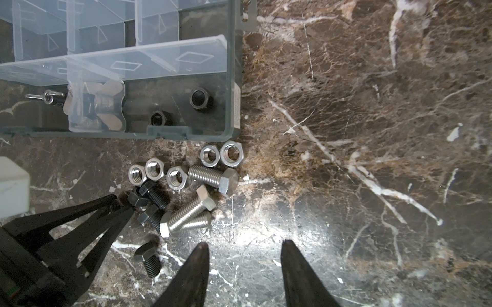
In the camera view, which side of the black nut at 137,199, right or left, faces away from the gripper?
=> Left.
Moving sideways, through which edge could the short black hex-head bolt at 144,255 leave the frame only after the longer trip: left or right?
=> Right.
